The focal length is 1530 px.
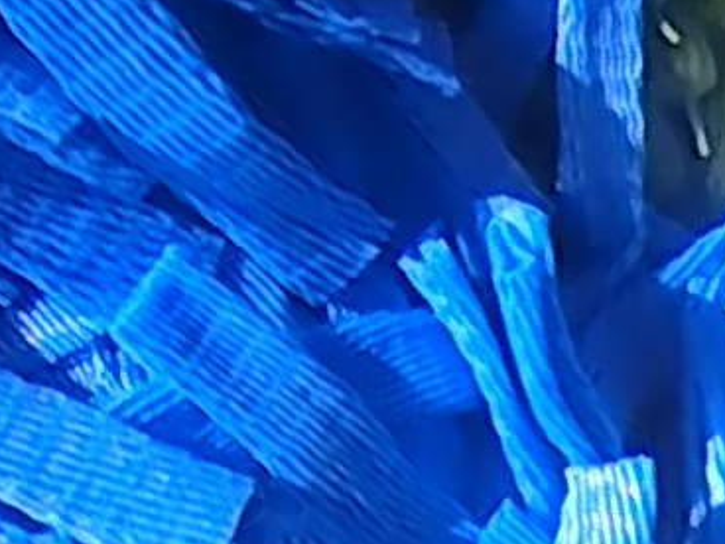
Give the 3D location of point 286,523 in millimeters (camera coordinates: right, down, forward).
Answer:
(-33, 109, 667)

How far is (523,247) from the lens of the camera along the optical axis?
0.699m

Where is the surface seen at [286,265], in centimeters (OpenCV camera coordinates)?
(-3.4, -0.3, 68.1)

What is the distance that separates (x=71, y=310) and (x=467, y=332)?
18.4 cm

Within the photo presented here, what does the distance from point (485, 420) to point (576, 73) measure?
20.0 centimetres

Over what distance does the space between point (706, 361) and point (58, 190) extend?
1.205 feet

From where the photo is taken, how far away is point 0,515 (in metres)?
0.608

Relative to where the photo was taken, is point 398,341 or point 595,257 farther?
point 595,257

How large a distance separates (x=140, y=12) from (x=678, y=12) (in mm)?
396

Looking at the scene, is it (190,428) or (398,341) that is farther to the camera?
(398,341)

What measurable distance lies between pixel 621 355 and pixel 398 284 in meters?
0.157

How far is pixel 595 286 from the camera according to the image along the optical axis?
81.1cm

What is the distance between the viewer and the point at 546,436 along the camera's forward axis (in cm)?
71.8

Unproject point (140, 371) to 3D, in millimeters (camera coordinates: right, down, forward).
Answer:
(-94, 42, 645)

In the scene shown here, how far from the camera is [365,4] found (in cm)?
69.9

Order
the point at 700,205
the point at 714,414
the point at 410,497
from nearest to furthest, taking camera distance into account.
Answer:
the point at 410,497, the point at 714,414, the point at 700,205

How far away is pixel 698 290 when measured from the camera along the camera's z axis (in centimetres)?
82.5

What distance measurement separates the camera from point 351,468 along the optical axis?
2.153 ft

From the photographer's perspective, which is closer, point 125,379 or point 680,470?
point 125,379

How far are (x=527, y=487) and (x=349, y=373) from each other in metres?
0.113

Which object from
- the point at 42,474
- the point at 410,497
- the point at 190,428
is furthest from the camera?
the point at 410,497

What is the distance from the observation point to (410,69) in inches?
27.76

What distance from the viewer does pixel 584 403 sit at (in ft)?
2.357
